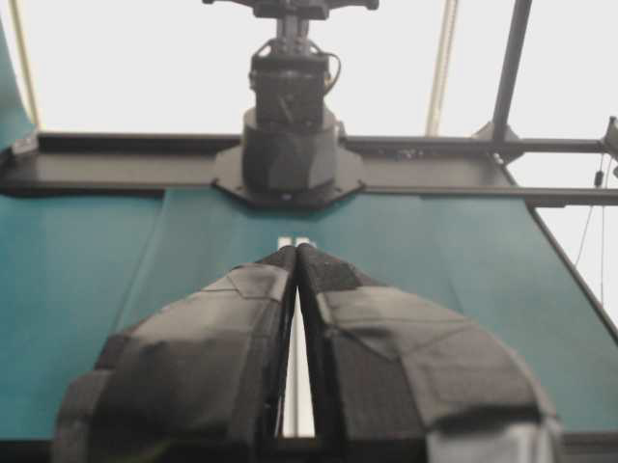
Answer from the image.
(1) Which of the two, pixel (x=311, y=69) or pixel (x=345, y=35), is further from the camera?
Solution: As for pixel (x=311, y=69) and pixel (x=345, y=35), the farther away is pixel (x=345, y=35).
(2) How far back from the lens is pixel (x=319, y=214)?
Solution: The camera sees pixel (x=319, y=214) at a depth of 0.759 metres.
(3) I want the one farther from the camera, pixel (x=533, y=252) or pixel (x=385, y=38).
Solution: Looking at pixel (x=533, y=252) and pixel (x=385, y=38), the one further back is pixel (x=385, y=38).
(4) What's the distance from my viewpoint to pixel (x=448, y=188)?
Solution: The z-distance from the camera to pixel (x=448, y=188) is 0.824 metres.
